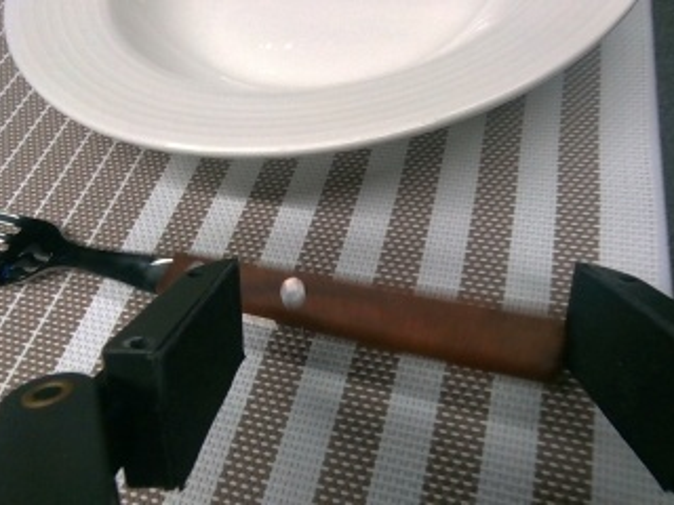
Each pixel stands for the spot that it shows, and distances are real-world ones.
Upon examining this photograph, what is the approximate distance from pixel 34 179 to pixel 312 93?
0.109 metres

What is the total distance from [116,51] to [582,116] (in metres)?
0.147

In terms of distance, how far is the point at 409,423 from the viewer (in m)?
0.105

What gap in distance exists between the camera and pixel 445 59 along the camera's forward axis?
0.121 meters

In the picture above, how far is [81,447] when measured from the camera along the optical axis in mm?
51

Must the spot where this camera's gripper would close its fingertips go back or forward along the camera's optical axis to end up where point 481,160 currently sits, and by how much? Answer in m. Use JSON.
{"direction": "forward", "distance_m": 0.027}

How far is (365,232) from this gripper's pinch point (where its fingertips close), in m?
0.025

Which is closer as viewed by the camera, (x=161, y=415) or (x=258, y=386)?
(x=161, y=415)

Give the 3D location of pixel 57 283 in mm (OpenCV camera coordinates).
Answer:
(-84, 9, 142)

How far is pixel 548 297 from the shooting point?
11.5 cm

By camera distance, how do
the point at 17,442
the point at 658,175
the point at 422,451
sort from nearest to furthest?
the point at 17,442 → the point at 422,451 → the point at 658,175

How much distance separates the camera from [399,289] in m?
0.122

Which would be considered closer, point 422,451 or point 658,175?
point 422,451

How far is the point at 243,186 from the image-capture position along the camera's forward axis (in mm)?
148

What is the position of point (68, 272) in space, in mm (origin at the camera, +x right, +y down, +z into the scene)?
(-82, 6, 143)

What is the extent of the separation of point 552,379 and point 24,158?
0.615 feet

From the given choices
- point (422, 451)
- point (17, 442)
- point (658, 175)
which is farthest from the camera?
point (658, 175)

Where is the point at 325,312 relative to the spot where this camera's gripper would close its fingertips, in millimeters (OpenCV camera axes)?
(-17, 8, 0)

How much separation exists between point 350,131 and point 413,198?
37 mm

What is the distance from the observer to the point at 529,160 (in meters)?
0.136

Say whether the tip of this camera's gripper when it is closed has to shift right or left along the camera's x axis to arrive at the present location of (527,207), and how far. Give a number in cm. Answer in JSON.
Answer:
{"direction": "right", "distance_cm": 4.1}

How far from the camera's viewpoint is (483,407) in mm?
104

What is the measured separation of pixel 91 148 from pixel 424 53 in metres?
0.123

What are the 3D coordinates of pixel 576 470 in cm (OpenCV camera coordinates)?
(5.1, 4.7, 9.5)

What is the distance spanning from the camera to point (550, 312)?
0.113 meters

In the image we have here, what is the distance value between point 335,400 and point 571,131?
10.7 cm
